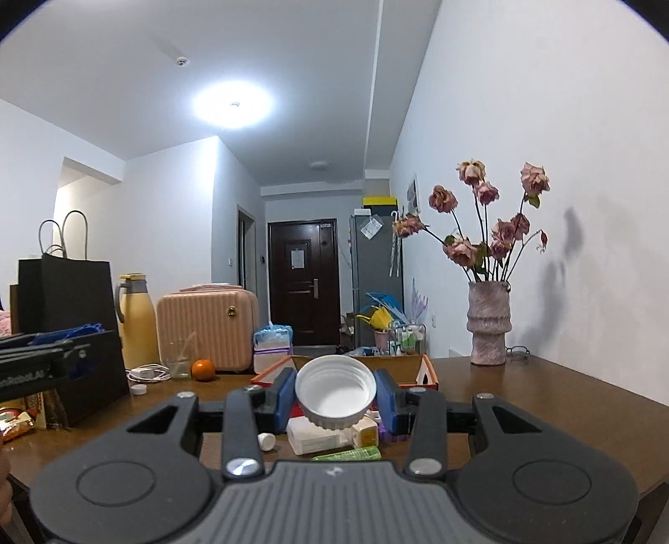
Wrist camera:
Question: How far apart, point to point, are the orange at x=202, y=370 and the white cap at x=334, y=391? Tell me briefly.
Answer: roughly 72.2 cm

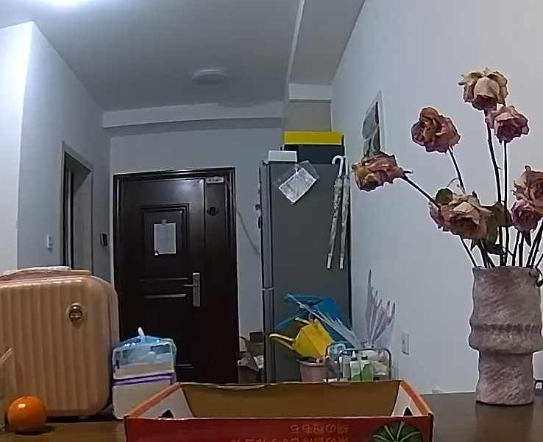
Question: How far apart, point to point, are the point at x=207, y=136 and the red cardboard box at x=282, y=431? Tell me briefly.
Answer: roughly 487.8 cm

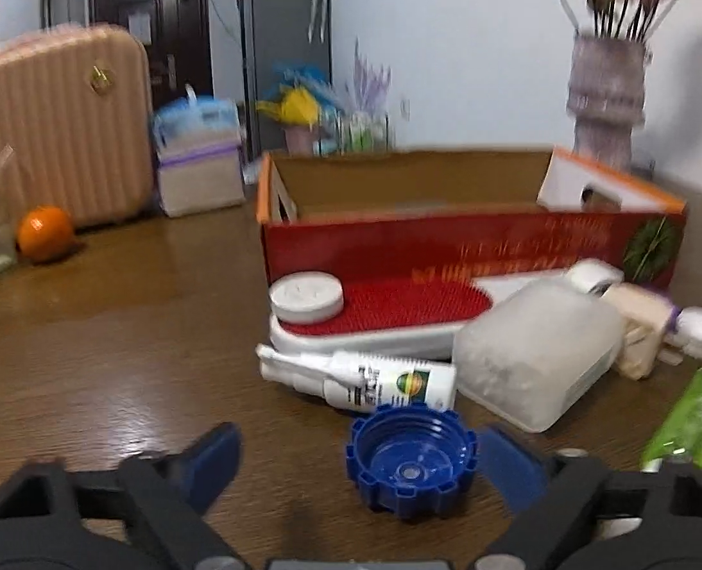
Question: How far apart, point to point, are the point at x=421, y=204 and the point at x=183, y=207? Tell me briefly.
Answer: roughly 27.2 cm

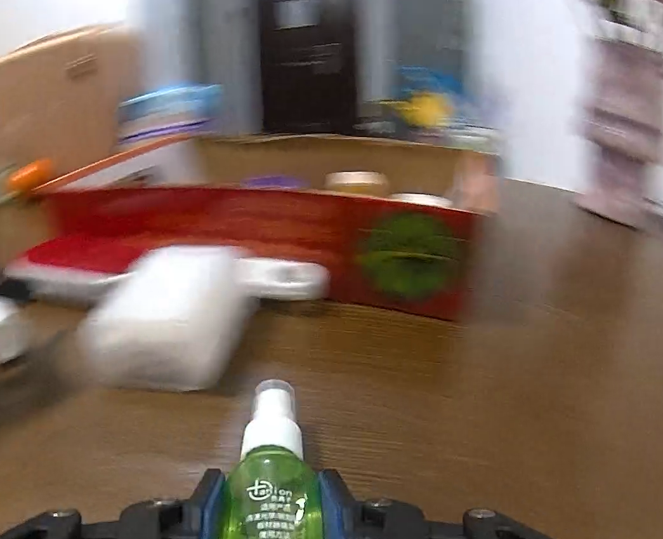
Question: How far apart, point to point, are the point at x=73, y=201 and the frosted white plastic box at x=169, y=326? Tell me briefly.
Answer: roughly 18.1 cm

